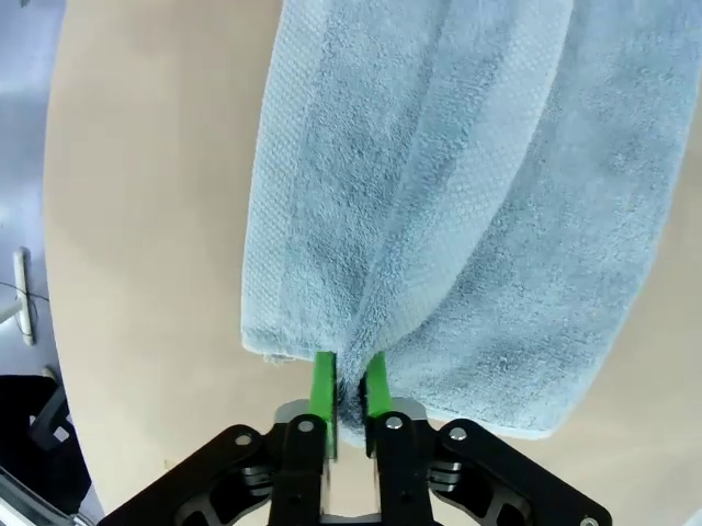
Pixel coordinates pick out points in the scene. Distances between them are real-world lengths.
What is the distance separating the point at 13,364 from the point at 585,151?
2.361m

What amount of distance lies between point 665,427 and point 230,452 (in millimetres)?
272

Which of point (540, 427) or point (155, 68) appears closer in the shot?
point (155, 68)

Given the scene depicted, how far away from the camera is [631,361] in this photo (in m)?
0.177

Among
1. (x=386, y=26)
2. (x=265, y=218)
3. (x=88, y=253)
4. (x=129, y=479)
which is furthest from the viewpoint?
(x=129, y=479)

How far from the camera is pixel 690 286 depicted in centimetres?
15.7

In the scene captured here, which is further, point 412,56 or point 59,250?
point 59,250

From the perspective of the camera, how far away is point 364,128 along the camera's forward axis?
152 millimetres

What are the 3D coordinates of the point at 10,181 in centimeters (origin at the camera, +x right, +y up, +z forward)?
(-134.9, 36.1, 113.7)

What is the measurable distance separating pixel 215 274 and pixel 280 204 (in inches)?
2.01

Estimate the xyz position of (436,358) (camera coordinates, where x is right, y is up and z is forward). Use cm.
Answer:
(3.9, -4.0, 17.5)

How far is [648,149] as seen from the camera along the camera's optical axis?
0.133 m

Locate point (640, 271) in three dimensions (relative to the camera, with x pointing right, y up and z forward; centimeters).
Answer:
(13.7, 0.0, 15.2)

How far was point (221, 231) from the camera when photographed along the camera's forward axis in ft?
0.587

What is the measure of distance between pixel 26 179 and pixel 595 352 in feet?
5.591

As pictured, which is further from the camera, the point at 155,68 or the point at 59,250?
the point at 59,250

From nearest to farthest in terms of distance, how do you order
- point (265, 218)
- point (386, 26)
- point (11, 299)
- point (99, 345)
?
point (386, 26) → point (265, 218) → point (99, 345) → point (11, 299)

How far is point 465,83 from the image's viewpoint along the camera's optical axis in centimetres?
13.0

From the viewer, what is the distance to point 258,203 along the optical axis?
16.9 centimetres

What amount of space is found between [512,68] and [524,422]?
162mm

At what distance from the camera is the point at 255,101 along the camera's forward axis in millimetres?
155

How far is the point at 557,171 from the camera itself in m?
0.146

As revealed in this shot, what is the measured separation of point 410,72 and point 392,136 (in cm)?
2.7
